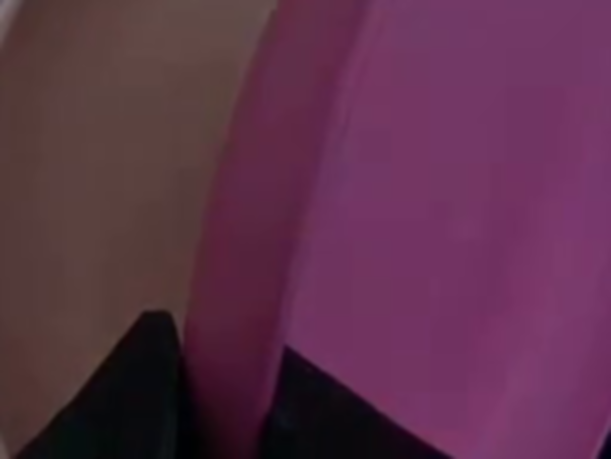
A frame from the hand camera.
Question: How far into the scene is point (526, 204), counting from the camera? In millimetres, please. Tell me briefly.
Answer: That's 189 mm.

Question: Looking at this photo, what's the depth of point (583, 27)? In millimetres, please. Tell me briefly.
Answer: Depth: 182 mm.

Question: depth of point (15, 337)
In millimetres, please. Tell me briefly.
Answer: I'd estimate 146 mm.

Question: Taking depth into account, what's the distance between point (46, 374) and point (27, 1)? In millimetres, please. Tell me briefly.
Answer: Just about 74 mm.

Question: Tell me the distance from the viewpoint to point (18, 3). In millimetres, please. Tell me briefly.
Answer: Looks like 135 mm.

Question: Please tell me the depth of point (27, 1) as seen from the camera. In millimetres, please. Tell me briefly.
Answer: The depth is 138 mm.

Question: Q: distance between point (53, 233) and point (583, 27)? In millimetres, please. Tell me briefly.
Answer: Around 122 mm.

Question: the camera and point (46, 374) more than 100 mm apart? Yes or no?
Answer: yes

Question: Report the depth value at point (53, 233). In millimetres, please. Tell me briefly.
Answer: Close to 152 mm.

